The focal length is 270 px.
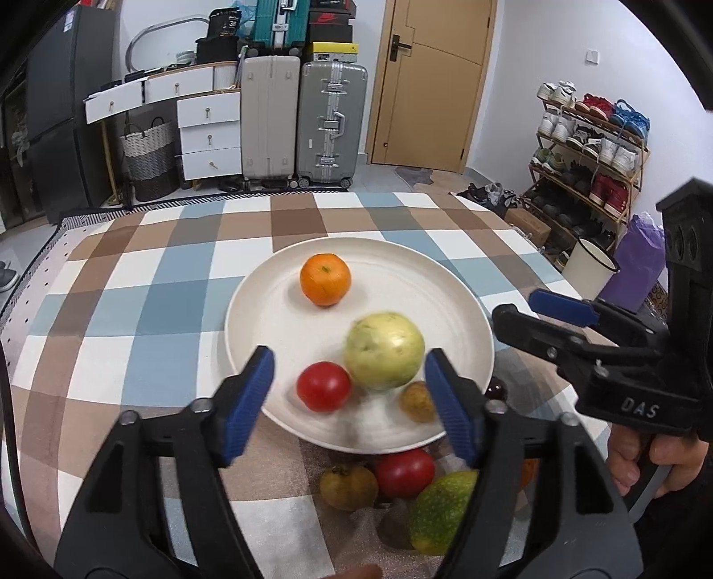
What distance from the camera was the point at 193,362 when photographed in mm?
177

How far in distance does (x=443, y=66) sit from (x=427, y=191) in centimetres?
107.3

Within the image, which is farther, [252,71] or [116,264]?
[252,71]

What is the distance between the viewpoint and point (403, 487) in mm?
115

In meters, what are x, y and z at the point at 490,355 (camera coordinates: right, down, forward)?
(0.108, 0.058, 0.183)

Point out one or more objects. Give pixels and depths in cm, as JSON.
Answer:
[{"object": "red fruit", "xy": [323, 385], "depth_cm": 15.1}, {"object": "green fruit", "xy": [384, 350], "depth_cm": 15.0}, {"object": "plate", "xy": [250, 307], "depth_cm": 20.7}]

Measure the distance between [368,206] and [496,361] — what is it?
0.283 meters

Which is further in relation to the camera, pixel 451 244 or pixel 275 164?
pixel 275 164

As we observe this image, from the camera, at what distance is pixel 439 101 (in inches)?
69.17

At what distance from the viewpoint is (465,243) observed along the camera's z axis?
1.165 feet

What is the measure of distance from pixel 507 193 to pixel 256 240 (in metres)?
1.900

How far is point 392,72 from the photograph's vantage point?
5.113 feet

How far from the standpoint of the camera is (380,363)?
0.149 m

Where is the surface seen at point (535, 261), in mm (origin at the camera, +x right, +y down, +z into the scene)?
(287, -27, 350)

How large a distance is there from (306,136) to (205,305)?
1.331 meters

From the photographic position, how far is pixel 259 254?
285 mm

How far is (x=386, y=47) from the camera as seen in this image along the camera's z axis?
1.410 m

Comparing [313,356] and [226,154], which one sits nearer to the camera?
[313,356]
